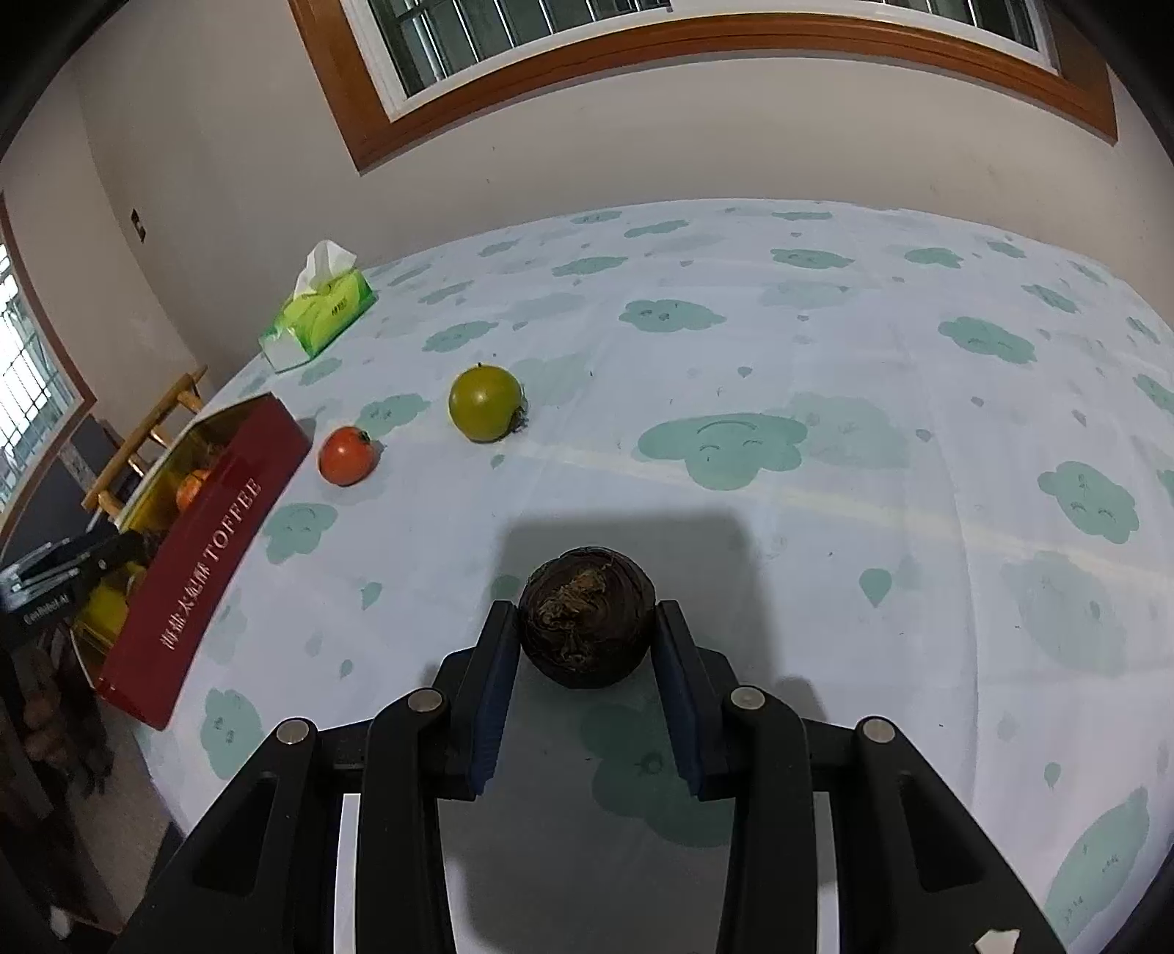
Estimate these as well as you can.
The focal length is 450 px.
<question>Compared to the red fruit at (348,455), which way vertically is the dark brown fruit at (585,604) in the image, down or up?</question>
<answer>down</answer>
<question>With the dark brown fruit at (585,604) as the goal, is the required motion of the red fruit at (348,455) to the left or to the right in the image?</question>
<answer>right</answer>
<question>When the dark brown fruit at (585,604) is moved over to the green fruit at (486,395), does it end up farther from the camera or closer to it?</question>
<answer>farther</answer>
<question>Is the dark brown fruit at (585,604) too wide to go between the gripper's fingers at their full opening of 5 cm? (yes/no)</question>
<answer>no</answer>
